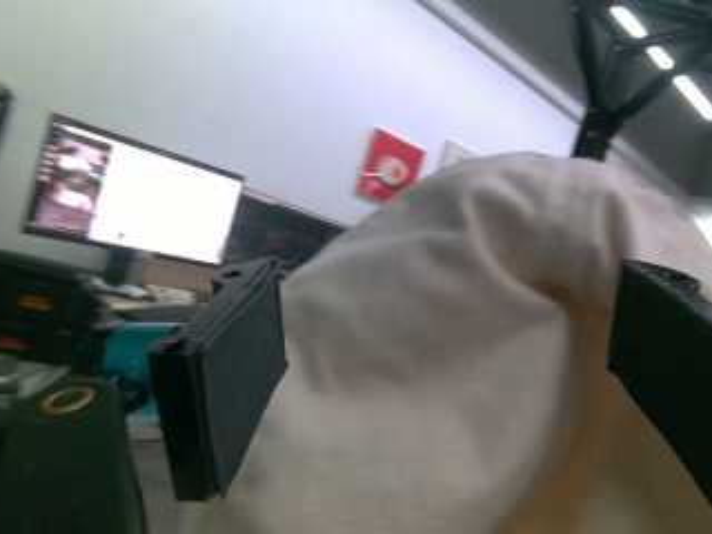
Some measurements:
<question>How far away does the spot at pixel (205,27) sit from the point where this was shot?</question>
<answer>~292 centimeters</answer>
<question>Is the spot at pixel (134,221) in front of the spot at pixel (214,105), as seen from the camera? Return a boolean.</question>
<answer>true</answer>
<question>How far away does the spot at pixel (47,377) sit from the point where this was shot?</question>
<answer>~243 centimeters</answer>
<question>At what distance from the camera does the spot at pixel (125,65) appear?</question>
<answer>~277 centimeters</answer>
